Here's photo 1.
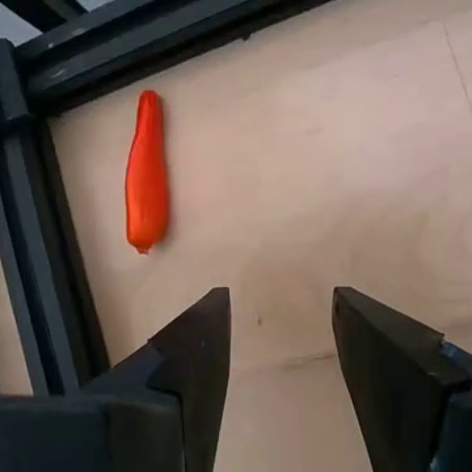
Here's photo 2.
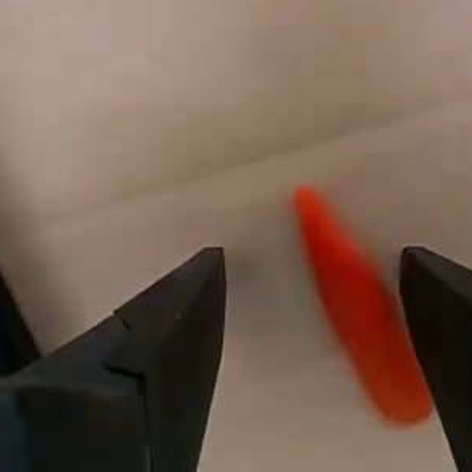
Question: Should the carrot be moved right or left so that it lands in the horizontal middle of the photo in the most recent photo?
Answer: left

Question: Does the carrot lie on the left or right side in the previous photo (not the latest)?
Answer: left

